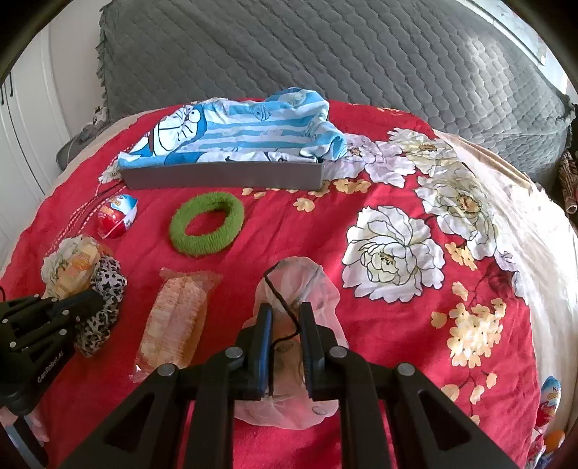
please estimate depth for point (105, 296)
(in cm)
14.6

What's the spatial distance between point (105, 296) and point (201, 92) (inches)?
26.1

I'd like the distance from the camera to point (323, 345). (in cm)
8.0

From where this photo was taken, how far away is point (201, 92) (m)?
0.521

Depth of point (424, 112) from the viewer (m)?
0.481

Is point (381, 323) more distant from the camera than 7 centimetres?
yes

